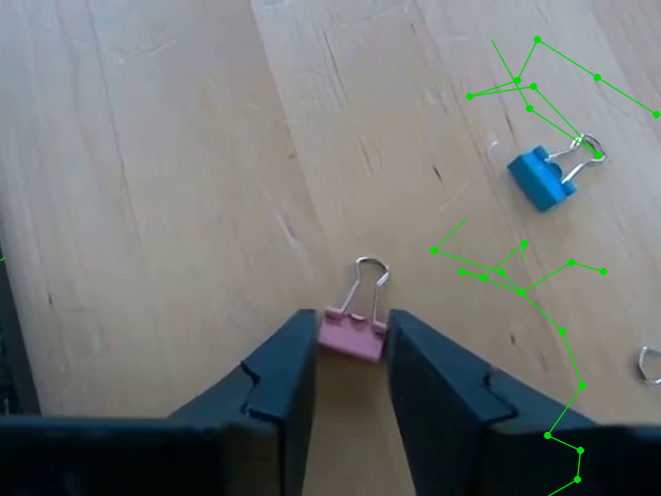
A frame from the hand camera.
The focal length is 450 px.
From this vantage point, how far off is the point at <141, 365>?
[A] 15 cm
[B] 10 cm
[B] 10 cm
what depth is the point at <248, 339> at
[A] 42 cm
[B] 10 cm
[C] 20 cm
[B] 10 cm
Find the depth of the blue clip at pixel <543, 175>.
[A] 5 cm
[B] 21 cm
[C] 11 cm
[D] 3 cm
[C] 11 cm
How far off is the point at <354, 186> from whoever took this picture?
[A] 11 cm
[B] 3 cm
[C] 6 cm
[A] 11 cm
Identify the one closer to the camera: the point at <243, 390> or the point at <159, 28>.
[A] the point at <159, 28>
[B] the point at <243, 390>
[B] the point at <243, 390>
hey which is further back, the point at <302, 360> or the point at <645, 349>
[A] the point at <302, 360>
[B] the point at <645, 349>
[B] the point at <645, 349>
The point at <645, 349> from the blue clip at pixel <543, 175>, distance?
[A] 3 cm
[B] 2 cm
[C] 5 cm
[C] 5 cm
